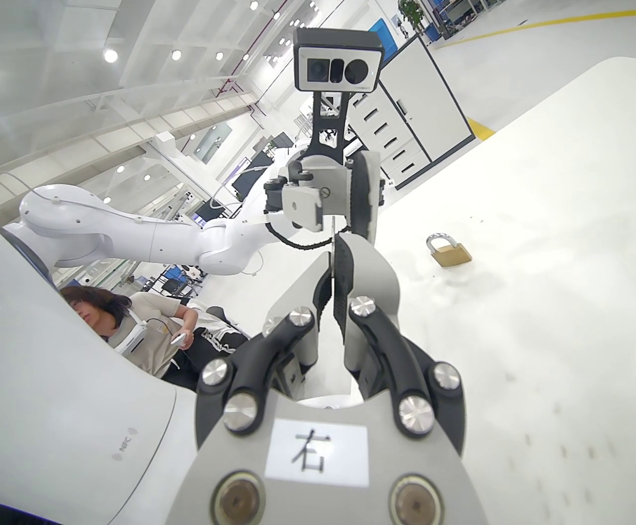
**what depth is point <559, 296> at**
0.22 m

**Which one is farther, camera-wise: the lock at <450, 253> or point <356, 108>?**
point <356, 108>

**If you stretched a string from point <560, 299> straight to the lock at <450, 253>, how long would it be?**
0.14 m

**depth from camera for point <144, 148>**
4.59 m

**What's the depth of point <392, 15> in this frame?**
4.92 m

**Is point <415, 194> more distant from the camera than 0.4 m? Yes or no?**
yes

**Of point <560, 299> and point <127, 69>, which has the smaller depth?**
point <560, 299>

